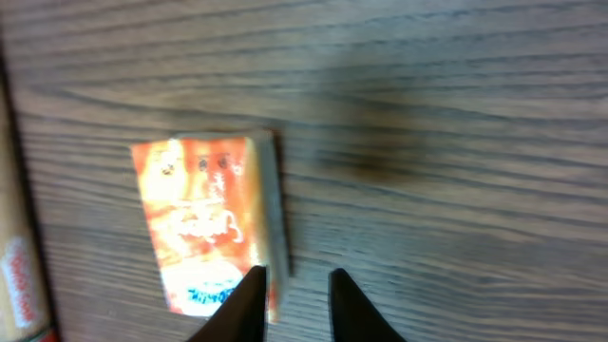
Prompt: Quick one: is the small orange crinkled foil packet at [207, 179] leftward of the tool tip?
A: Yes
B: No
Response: A

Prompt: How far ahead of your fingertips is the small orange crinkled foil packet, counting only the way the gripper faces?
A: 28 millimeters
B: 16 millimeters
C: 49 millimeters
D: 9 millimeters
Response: A

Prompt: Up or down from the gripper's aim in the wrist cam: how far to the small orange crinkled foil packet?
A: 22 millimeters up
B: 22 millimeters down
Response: A

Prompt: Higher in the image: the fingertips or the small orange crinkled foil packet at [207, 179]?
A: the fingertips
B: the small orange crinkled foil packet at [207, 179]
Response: B

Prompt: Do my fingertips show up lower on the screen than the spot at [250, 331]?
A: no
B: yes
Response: A

